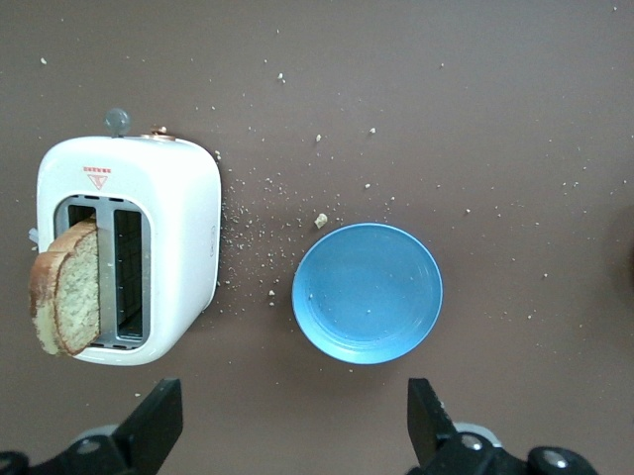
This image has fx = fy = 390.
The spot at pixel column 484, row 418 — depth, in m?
0.575 meters.

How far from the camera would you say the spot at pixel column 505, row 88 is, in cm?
46.5 centimeters.

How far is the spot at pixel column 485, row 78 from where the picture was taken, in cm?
46.3 centimeters.

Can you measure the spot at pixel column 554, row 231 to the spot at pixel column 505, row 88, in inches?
7.8 inches.

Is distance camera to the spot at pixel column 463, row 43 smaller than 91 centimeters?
Yes.

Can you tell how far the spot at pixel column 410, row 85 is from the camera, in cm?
46.5 centimeters.

